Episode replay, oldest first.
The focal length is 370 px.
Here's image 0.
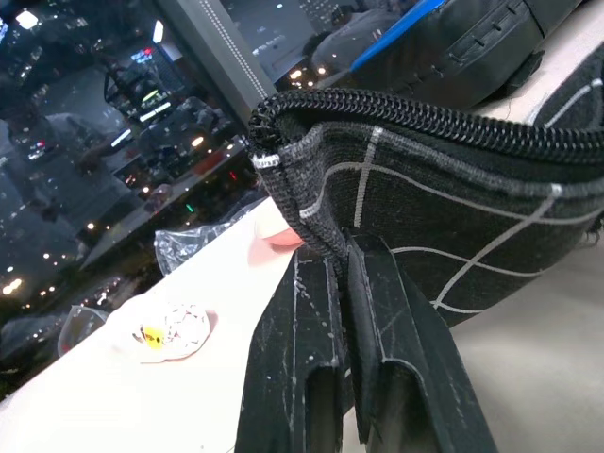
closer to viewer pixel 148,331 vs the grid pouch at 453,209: The grid pouch at 453,209
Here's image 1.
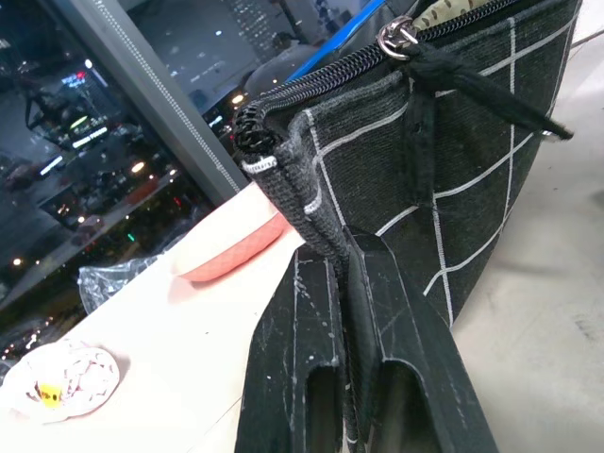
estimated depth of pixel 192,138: 0.759 meters
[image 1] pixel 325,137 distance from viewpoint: 0.094 meters
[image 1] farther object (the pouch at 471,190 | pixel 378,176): The pouch at 471,190
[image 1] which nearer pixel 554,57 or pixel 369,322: Pixel 369,322
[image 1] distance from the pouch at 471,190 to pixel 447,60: 0.055 meters
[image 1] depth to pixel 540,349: 0.140 meters
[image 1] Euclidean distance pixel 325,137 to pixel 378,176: 0.029 meters
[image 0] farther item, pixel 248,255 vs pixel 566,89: Pixel 248,255
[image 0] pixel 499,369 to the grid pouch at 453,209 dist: 0.098 meters
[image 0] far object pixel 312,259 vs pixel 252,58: Pixel 252,58
